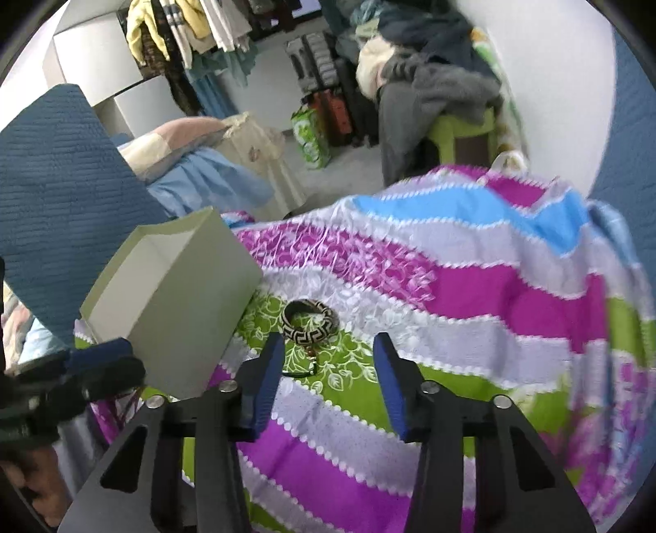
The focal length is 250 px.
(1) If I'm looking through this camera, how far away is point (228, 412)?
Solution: Approximately 0.067 m.
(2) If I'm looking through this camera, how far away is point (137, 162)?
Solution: Approximately 0.399 m.
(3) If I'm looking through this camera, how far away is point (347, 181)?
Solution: Approximately 1.260 m.
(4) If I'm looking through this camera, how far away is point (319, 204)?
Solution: Approximately 1.177 m.
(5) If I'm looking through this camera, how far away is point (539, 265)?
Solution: Approximately 0.196 m.
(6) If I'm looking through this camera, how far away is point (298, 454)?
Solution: Approximately 0.161 m.
